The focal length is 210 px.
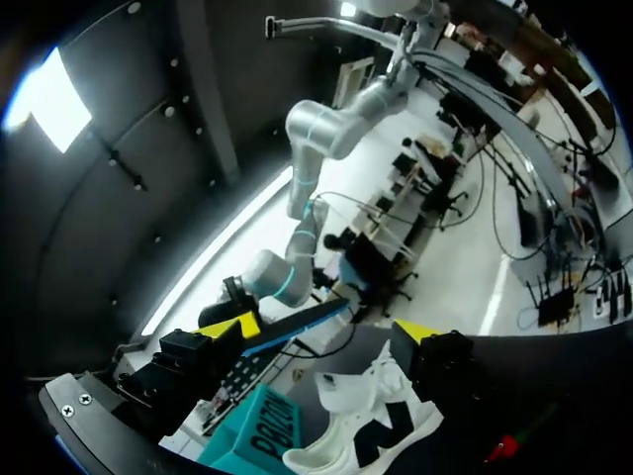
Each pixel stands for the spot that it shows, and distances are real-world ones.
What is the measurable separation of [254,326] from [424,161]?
3140 millimetres

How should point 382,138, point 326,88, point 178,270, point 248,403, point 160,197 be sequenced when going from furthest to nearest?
1. point 382,138
2. point 326,88
3. point 178,270
4. point 160,197
5. point 248,403

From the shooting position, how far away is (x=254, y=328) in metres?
0.235

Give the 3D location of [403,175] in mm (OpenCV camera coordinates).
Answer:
(1821, -1424, 4008)

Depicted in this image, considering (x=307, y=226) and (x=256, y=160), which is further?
(x=256, y=160)

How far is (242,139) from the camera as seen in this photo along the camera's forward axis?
9.588 feet

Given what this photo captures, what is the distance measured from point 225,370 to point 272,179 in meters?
3.407

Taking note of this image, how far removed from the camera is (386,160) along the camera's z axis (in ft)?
13.741

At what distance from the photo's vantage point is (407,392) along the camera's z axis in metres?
0.198

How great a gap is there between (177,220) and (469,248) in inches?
155.34

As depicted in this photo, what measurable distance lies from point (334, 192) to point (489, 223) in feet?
8.634

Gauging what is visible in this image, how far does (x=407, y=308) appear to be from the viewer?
207.7cm

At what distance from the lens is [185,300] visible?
297.1 cm

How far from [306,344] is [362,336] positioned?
2630 mm

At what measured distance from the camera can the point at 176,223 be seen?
2.826 metres

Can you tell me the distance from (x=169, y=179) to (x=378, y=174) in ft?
12.381

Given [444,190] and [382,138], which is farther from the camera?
[382,138]

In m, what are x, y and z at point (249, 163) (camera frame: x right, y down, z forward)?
(-1.201, -1.411, 3.408)

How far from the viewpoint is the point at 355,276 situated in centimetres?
236.8

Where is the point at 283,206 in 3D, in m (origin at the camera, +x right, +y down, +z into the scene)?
(-0.597, -0.648, 3.638)

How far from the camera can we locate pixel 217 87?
151.2cm

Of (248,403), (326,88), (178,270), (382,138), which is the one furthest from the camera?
(382,138)

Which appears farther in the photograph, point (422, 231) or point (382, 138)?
point (382, 138)
